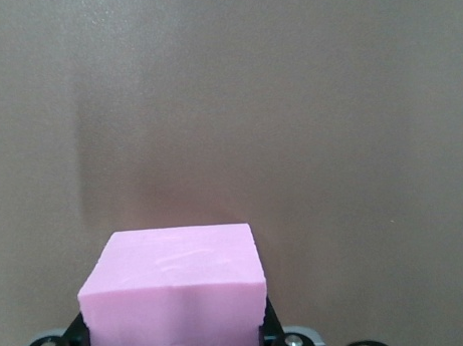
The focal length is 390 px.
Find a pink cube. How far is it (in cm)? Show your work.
Location: (174, 297)
Endpoints: (81, 312), (263, 312)
Span in pixels = 263 − 81 = 182 px
Actual span ≈ 5.7 cm
Distance from the camera = focal length × actual span / span in pixels = 390 × 5.7 / 182 = 12.2 cm
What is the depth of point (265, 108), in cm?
17.2
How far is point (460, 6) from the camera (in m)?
0.166
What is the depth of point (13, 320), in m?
0.185
